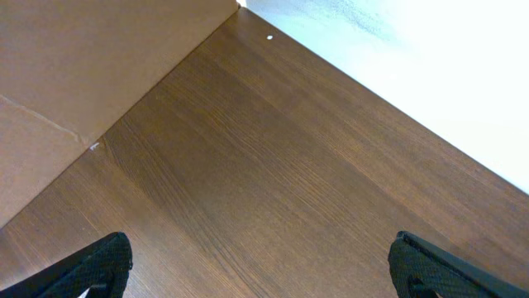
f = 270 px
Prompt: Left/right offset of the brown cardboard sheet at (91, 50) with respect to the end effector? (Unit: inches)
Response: It's 10.2 in to the left.

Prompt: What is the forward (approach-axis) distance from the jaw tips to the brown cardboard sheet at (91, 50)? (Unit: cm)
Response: 34.8 cm from the fingertips.

